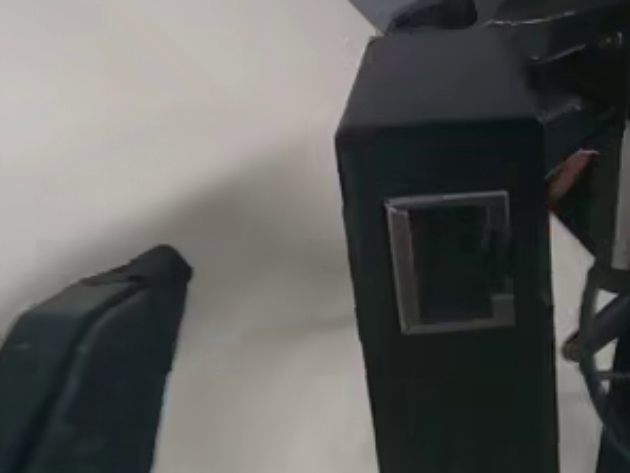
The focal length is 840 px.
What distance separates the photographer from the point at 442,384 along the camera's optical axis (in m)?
0.096

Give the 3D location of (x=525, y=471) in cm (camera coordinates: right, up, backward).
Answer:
(2.5, -2.8, -9.8)

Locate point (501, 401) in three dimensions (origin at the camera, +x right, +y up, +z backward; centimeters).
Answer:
(2.2, -1.9, -9.6)

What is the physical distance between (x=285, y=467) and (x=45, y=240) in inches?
4.08

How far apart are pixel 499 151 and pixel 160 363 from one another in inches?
1.84

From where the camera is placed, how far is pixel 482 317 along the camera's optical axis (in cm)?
9.3

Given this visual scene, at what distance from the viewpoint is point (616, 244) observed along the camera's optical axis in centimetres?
18.9

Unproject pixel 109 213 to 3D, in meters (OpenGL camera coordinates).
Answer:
(-0.070, 0.008, -0.293)

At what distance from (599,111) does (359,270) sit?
95 millimetres

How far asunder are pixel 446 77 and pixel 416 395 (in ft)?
0.130

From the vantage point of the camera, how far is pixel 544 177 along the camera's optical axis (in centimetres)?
8.9

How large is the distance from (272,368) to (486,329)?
0.695 feet

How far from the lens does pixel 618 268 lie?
19.3cm

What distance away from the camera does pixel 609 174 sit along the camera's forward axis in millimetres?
178

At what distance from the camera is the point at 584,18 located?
0.154 metres

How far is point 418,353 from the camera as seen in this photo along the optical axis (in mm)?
95

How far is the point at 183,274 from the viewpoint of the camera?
0.108m
